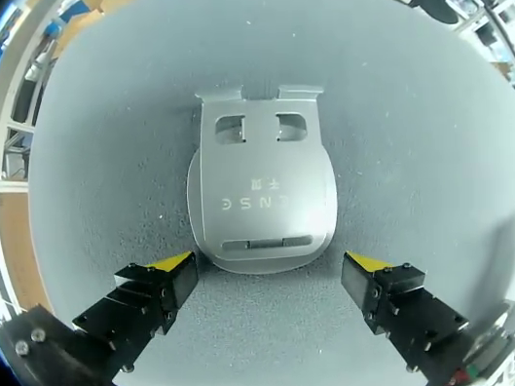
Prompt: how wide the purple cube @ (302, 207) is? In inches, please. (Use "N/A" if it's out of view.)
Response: N/A

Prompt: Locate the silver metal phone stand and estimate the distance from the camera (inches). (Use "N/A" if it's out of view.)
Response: (263, 193), 3.7 inches

